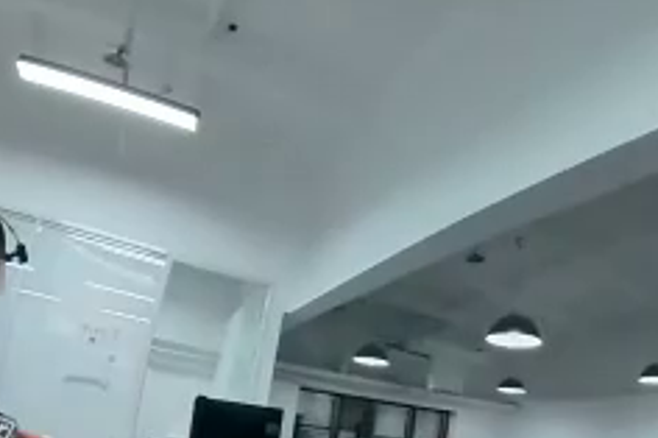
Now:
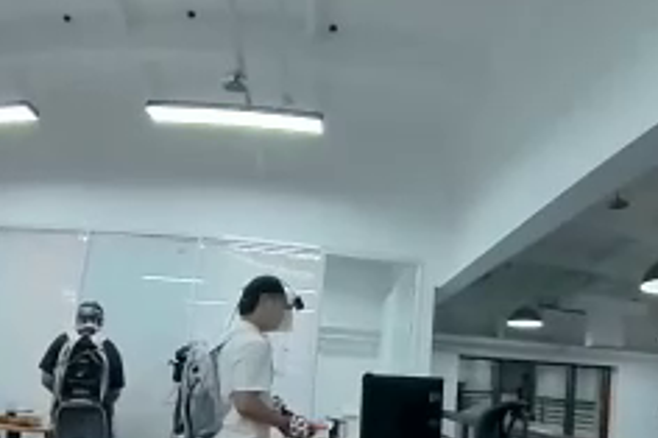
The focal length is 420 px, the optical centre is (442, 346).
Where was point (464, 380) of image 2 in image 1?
[302, 413]
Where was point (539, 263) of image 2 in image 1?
[391, 304]
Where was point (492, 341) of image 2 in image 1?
[335, 376]
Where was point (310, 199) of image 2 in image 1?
[167, 199]
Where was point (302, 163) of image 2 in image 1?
[167, 158]
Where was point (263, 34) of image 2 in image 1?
[160, 14]
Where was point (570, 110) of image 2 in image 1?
[447, 160]
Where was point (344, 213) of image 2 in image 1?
[200, 220]
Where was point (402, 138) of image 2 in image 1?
[276, 155]
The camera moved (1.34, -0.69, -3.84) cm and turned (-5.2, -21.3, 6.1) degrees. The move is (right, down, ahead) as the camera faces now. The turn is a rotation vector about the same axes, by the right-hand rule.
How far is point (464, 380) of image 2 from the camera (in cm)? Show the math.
Same point in image 1: (302, 413)
Lens distortion: small
Corrected for the turn = (302, 413) rotated by (5.2, 21.3, -6.1) degrees = (469, 377)
Parallax in x = 469 - 464 = 5 px, too small to triangulate
Estimated depth: about 640.2 cm
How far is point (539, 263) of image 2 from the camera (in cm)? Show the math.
Same point in image 1: (391, 304)
Lens distortion: small
Corrected for the turn = (391, 304) rotated by (5.2, 21.3, -6.1) degrees = (543, 261)
Parallax in x = 543 - 539 = 4 px, too small to triangulate
Estimated depth: about 603.2 cm
